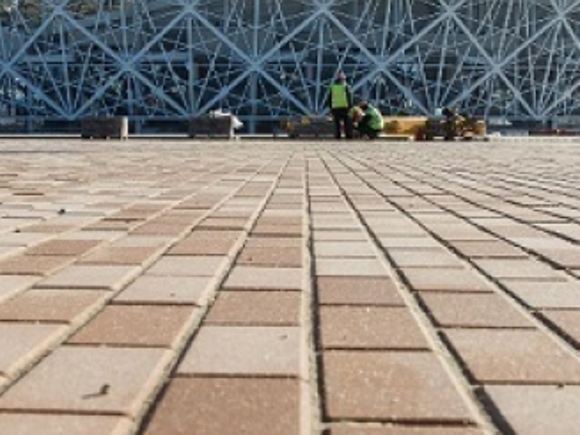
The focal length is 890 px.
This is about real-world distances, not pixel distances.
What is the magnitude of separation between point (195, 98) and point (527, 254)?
43.4 m

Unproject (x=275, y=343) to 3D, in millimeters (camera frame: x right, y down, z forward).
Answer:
(-44, 362, 2543)

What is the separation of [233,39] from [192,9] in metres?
2.67

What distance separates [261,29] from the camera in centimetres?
4691

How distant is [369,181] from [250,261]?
574 centimetres

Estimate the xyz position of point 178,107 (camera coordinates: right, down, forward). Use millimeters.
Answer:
(-5960, -5800, 46825)

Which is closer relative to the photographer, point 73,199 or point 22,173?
point 73,199

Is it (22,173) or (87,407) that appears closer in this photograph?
(87,407)

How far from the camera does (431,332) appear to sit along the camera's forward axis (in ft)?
9.05

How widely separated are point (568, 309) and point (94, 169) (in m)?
8.98

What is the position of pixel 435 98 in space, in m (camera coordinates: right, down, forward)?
(7.74, -6.38, 48.94)

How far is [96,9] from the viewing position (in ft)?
151

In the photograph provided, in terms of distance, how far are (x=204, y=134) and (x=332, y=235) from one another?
2916 centimetres

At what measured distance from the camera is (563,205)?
287 inches

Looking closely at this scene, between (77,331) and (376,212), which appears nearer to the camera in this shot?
(77,331)

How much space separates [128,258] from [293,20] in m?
44.2

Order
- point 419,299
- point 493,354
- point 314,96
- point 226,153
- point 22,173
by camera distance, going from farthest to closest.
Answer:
point 314,96
point 226,153
point 22,173
point 419,299
point 493,354

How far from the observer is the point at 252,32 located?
46.9 metres

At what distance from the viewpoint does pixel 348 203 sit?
7.09 metres

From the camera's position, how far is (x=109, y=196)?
744cm

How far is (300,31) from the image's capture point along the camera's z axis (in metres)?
46.8

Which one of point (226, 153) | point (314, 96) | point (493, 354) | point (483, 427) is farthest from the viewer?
point (314, 96)

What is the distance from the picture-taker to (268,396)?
204 cm
